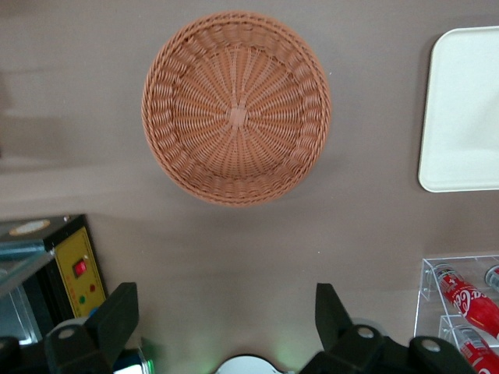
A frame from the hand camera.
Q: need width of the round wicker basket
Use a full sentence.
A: The estimated width of the round wicker basket is 28.8 cm.
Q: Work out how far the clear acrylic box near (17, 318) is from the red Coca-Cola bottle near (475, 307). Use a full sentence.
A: Measured point to point, the clear acrylic box near (17, 318) and the red Coca-Cola bottle near (475, 307) are 73.9 cm apart.
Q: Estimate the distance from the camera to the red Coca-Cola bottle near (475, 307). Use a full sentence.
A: The red Coca-Cola bottle near (475, 307) has a depth from the camera of 47.7 cm.
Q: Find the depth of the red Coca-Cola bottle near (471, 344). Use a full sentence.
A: In camera coordinates, the red Coca-Cola bottle near (471, 344) has a depth of 49.5 cm.
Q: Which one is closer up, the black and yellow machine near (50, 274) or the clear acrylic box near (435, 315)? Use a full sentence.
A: For the black and yellow machine near (50, 274) versus the clear acrylic box near (435, 315), closer to the camera is the black and yellow machine.
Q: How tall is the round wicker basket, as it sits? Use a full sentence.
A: In this pose, the height of the round wicker basket is 5.5 cm.
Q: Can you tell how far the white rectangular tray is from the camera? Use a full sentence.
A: The depth of the white rectangular tray is 52.5 cm.
